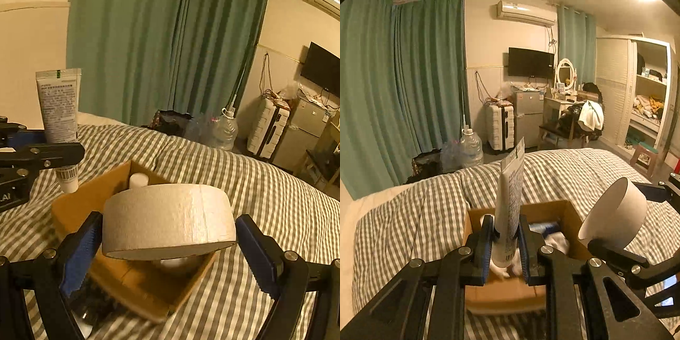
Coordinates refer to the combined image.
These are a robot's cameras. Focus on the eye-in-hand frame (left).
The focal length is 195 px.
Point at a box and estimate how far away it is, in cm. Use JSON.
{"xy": [76, 206], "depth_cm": 28.6}
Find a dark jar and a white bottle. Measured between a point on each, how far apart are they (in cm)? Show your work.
Dark jar: pixel (95, 307), depth ~ 22.1 cm
White bottle: pixel (138, 179), depth ~ 34.3 cm
Offset across the image ~ 19.9 cm
Depth offset = 34.3 - 22.1 = 12.2 cm
Total distance = sqrt(offset across the image**2 + depth offset**2) = sqrt(19.9**2 + 12.2**2) = 23.3 cm
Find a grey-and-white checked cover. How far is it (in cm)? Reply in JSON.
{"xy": [280, 190], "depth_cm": 45.2}
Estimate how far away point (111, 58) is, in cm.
113.0
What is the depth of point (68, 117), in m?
0.129
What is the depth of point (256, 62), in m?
1.815
